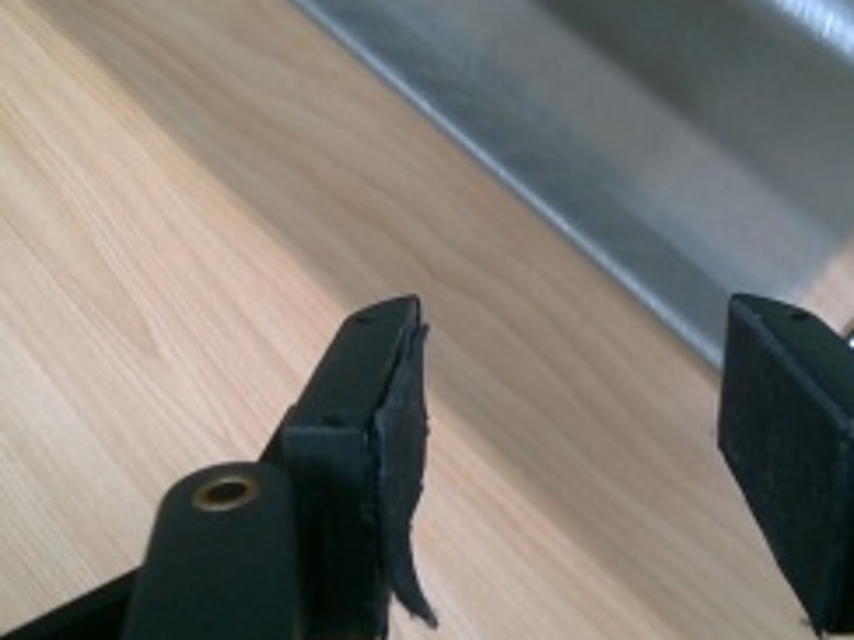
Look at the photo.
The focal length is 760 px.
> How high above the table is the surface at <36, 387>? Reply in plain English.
Its height is 0.0 inches.
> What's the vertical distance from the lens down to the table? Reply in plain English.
The camera is at 12.0 inches.
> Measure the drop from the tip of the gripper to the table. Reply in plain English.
I'd estimate 7.7 inches.
